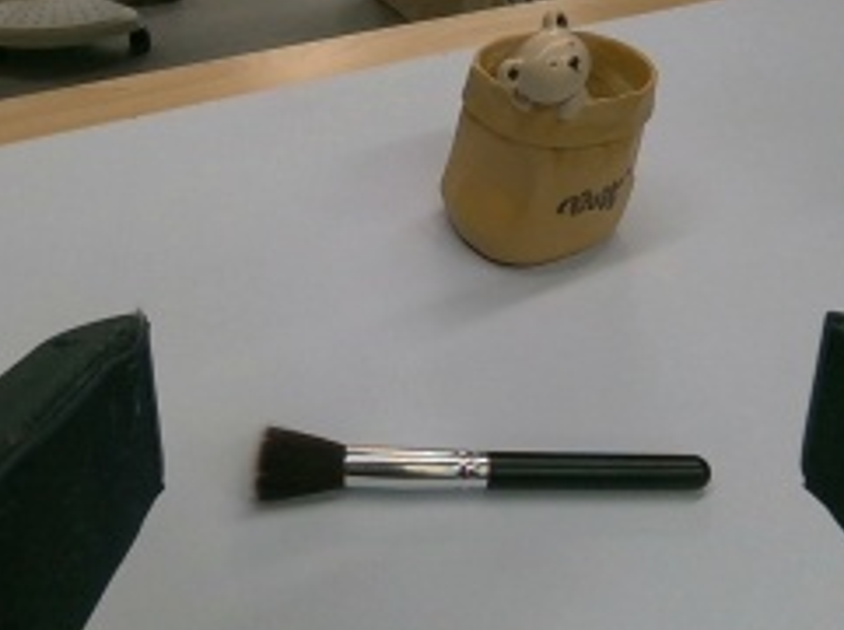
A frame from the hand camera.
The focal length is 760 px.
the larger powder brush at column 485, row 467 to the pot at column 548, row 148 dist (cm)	12.7
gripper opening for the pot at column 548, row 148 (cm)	7.6
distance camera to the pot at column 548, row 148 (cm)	29.4
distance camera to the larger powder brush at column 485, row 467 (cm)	24.3
